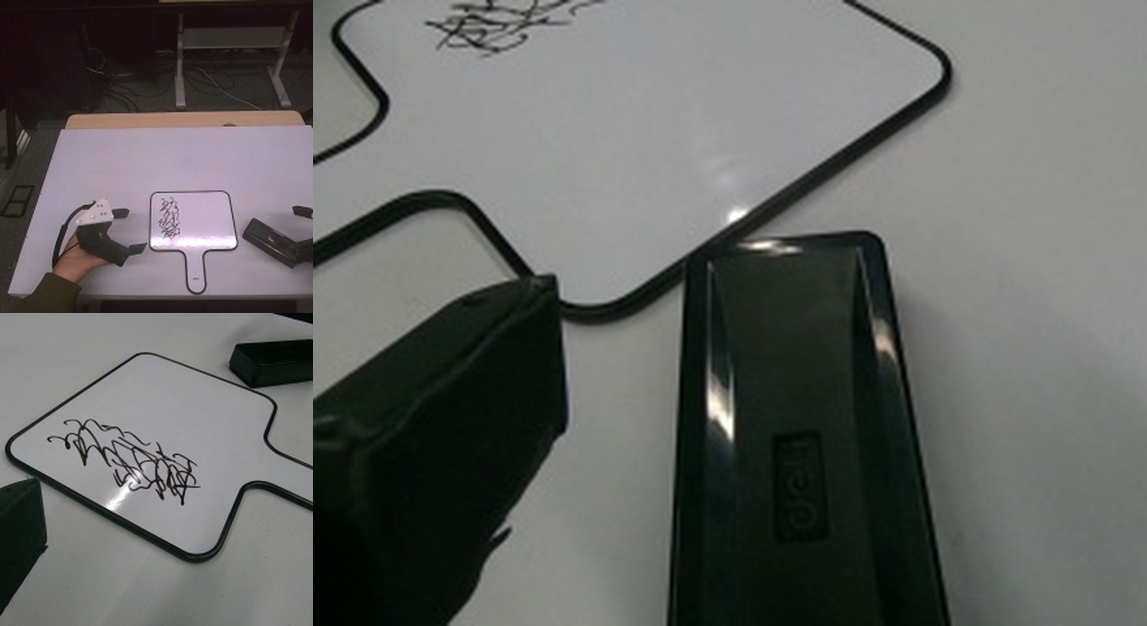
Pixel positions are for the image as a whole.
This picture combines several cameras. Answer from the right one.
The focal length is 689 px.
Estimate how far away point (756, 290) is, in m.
0.159
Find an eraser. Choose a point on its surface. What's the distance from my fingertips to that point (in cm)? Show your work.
Where the fingertips would meet: at (874, 286), depth ≈ 11.2 cm
Eraser: at (795, 422), depth ≈ 13.9 cm
Forward = object depth − fingertip depth = 13.9 − 11.2 = 2.7 cm
Right of the fingertips ≈ -1.4 cm
Down from the fingertips ≈ 2.9 cm
Distance = √(forward² + right² + down²) = √(2.7² + (-1.4)² + 2.9²) = 4.2 cm
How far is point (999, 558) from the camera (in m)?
0.146
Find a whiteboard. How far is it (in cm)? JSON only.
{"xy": [627, 90], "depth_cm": 24.3}
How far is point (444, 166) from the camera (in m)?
0.223
